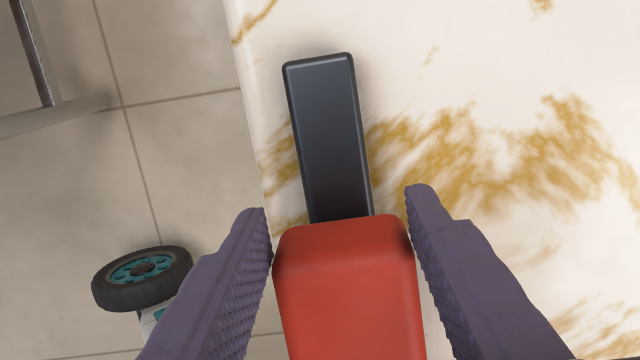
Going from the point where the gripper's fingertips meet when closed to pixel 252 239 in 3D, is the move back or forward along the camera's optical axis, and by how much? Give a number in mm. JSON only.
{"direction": "back", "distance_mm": 30}

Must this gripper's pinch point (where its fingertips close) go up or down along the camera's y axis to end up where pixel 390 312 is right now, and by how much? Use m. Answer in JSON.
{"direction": "down", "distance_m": 0.036}

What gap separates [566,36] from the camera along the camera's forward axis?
23.4 centimetres

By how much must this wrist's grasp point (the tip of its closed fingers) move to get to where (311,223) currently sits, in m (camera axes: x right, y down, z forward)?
(-0.012, 0.004, 0.041)

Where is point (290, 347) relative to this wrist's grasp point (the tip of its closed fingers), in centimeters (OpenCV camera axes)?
(-2.0, 5.3, -0.5)

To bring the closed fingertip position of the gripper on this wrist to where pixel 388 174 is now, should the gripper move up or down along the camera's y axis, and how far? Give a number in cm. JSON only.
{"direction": "up", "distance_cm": 2.1}

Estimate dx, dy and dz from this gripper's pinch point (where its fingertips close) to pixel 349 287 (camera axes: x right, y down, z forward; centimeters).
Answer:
(0.4, 2.5, -1.7)

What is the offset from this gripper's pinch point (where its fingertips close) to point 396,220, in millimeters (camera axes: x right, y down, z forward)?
(27, 0, 7)

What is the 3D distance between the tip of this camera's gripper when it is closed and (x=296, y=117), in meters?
0.057

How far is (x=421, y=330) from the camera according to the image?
199mm

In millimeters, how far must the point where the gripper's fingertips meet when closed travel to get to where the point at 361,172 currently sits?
40

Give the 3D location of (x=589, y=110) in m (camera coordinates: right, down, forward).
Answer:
(0.138, -0.036, 0.244)

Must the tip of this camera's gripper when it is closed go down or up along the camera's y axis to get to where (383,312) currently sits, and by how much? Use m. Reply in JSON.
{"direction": "down", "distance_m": 0.036}

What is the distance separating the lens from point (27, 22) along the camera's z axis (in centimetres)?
78.0

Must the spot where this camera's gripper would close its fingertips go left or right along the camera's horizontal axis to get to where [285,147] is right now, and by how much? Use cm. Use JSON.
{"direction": "left", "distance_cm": 2.6}

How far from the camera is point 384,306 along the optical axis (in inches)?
7.58

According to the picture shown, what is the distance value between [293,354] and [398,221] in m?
0.074

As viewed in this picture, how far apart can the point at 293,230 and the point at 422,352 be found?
0.077m

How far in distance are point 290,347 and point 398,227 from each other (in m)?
0.069

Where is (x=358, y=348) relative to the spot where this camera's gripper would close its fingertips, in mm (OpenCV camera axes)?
(9, 52, -9)
